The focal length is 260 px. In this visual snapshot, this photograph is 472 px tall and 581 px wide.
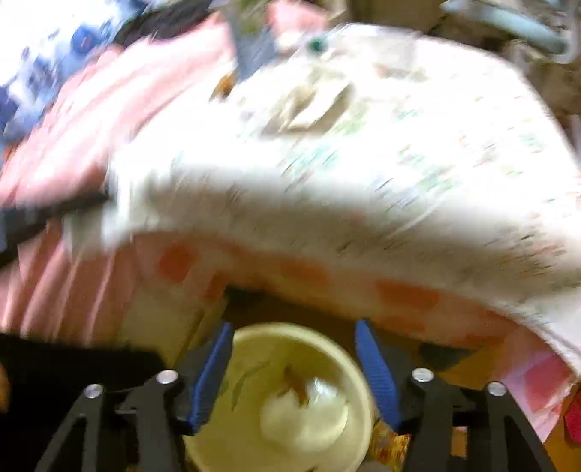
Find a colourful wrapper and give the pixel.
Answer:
(389,444)

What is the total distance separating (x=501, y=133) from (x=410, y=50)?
0.899ft

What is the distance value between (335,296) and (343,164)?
17.2 centimetres

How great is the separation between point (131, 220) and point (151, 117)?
0.478ft

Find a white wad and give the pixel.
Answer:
[308, 414]

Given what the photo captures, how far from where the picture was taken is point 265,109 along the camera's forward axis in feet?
0.608

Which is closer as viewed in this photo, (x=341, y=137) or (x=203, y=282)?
(x=341, y=137)

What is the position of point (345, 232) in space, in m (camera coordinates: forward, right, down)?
(0.158, 0.033, -0.002)

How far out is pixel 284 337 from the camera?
279 mm

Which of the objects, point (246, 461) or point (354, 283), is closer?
point (354, 283)

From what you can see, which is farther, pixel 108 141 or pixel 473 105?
pixel 108 141

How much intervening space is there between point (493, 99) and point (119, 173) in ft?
1.436

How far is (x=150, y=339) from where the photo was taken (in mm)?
350

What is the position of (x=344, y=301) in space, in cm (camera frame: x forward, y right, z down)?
(29.4, 6.2, 7.5)

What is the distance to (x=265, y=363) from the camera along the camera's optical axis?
0.341 m

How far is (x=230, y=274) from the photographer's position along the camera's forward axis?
400mm

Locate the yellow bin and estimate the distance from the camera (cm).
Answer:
(218, 466), 22.0 cm

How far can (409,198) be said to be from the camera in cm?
14.3

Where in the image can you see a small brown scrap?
(297, 384)

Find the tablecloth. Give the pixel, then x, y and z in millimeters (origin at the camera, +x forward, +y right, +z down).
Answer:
(380, 166), at (164, 59, -47)

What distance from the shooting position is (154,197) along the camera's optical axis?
231mm

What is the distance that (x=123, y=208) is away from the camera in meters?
0.258
